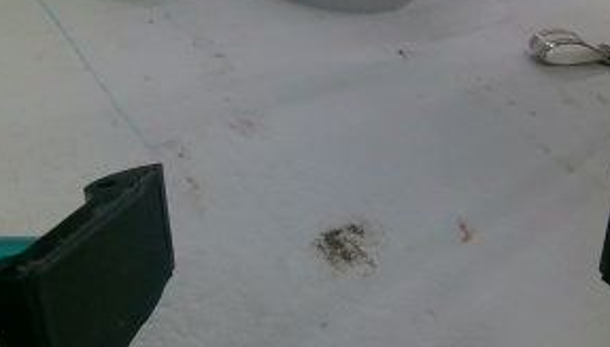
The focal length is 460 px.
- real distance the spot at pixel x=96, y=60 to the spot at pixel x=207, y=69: 5.1 centimetres
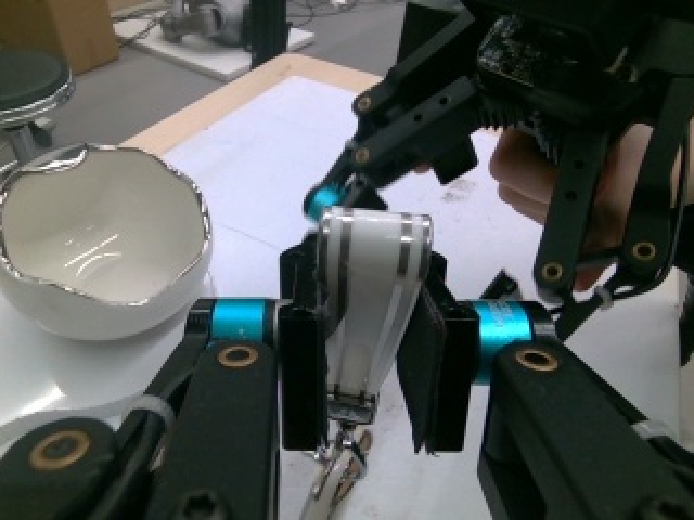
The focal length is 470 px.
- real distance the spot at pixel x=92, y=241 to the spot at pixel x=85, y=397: 11.6 centimetres
